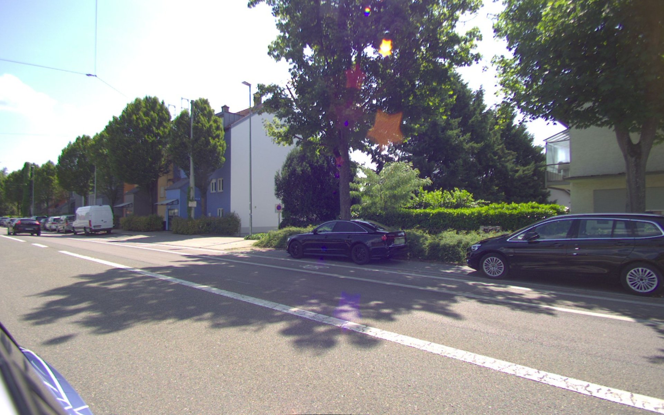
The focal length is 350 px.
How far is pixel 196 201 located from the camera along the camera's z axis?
28.3 meters

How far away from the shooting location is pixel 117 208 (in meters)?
38.9

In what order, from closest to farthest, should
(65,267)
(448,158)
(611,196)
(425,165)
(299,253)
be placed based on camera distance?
(65,267) → (299,253) → (611,196) → (425,165) → (448,158)

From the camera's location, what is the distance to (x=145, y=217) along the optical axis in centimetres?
3978

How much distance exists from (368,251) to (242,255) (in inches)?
244

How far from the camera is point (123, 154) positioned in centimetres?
3255

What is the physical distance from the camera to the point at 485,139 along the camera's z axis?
35450mm

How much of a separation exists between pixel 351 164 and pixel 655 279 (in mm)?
11653

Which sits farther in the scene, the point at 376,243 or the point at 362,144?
the point at 362,144

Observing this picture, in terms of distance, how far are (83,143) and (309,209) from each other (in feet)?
147

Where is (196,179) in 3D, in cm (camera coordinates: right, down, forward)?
(-1081, -215, 2864)

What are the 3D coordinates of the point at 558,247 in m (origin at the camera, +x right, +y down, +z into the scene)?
(5.15, 0.88, 7.67)

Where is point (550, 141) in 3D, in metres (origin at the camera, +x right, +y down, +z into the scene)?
(11.78, -3.29, 18.17)

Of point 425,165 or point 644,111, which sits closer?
point 644,111

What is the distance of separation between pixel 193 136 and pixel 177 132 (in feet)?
8.34

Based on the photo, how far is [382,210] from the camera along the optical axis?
2103cm

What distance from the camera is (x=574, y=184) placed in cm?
1655

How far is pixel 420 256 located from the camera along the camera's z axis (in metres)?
12.2

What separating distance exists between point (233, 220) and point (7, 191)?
229 ft

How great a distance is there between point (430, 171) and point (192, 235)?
2066 cm

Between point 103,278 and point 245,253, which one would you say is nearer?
point 103,278

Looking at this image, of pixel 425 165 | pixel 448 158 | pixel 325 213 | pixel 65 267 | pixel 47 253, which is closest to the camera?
pixel 65 267

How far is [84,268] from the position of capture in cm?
962
